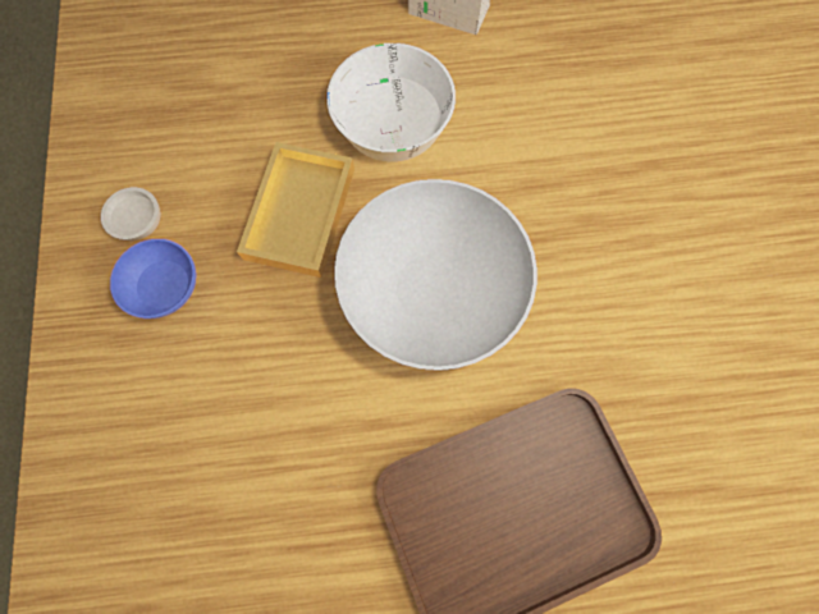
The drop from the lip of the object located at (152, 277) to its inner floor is 2.3 cm.
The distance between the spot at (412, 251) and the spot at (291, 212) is 14.4 cm.
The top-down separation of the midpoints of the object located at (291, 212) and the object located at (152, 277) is 16.8 cm.
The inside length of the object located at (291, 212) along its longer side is 12.4 cm.
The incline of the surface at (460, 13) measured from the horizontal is 90 degrees.
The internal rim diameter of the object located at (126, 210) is 5.4 cm.
